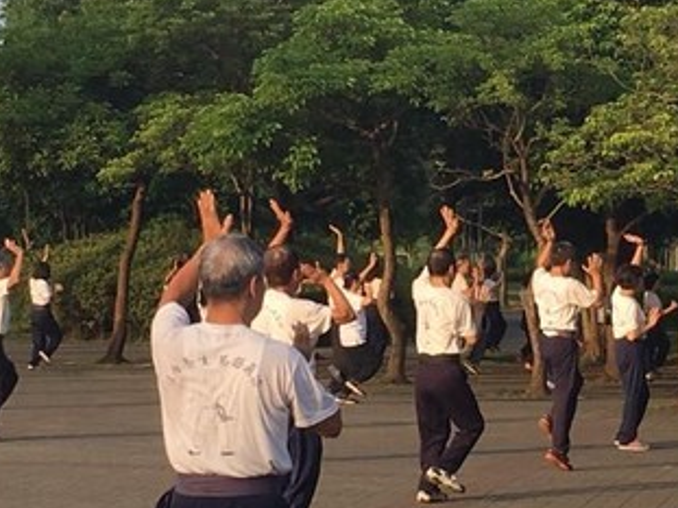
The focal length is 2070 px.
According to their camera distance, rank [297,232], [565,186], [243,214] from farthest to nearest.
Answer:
[297,232] → [243,214] → [565,186]

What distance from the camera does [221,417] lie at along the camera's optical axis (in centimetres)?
634

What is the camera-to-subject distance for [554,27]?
1038 inches

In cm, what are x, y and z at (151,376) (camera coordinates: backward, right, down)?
(-2989, -269, 176)

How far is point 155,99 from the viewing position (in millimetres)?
30687

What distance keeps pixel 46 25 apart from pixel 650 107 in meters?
12.2

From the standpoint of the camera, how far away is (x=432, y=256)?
1518 cm

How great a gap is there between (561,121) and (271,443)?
19.9 meters

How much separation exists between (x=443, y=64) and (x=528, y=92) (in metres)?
1.27

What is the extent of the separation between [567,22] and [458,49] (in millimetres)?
1846

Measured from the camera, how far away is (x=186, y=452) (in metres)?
6.36

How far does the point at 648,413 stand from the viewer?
23.5 meters

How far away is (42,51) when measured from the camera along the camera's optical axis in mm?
31730

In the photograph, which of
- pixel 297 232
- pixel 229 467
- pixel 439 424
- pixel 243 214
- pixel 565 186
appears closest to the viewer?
pixel 229 467

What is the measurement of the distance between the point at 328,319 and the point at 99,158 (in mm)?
19909

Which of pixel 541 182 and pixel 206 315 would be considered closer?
pixel 206 315

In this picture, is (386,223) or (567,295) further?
(386,223)

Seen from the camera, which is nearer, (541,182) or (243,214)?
(541,182)

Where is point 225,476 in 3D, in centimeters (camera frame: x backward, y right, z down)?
(-630, -34, 68)

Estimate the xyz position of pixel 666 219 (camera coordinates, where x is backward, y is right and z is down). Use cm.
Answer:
(-3334, 527, -57)

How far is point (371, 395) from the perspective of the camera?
2656cm

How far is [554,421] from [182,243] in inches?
870

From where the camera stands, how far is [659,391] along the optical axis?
1099 inches
